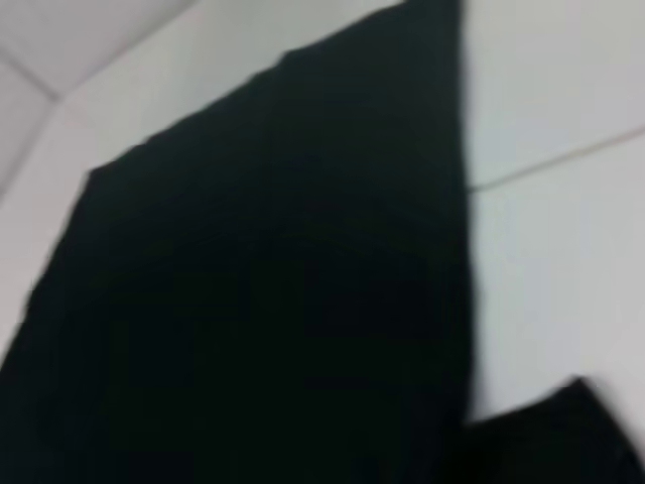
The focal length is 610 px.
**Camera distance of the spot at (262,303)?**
41.9 centimeters.

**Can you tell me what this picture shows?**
It is a blurry close view of a large, nearly black shape with a slightly uneven edge in front of a pale surface with thin lines, with another dark shape at the lower right.

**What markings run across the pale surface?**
Thin, darker straight lines, like seams

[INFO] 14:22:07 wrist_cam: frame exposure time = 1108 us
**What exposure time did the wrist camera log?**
1108 us

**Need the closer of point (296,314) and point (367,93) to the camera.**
Point (296,314).

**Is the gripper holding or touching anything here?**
Can't tell for sure from this view

